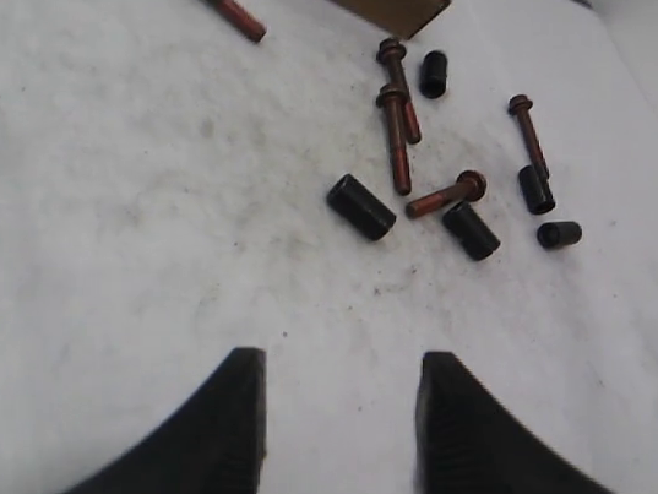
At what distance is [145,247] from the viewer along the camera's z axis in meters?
0.226

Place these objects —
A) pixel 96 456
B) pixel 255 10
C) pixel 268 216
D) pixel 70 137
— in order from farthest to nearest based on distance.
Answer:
pixel 255 10 → pixel 268 216 → pixel 70 137 → pixel 96 456

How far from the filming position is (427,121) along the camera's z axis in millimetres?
400

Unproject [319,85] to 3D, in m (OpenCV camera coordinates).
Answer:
(-0.006, -0.092, 0.343)

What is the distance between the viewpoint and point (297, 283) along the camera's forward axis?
0.865ft

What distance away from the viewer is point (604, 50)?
2.508 ft

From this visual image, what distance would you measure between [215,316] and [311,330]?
0.148ft

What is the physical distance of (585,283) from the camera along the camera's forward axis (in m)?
0.430

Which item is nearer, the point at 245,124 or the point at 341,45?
the point at 245,124

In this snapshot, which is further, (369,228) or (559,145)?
(559,145)

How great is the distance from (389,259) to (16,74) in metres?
0.183

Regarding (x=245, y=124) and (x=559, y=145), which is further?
(x=559, y=145)

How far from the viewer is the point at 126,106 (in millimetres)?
251

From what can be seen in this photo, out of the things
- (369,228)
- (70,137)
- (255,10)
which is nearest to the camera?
(70,137)

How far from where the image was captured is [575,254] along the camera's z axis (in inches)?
17.49

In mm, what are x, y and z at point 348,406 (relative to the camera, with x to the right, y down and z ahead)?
(8, 65, 250)

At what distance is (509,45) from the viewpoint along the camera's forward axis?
563 millimetres

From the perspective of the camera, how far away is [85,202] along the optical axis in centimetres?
21.9

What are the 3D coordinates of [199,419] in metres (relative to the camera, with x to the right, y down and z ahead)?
(-0.018, 0.025, 0.088)

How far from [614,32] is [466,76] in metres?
0.474

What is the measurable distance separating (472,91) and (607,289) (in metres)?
0.180

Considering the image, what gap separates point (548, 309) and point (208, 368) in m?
0.245
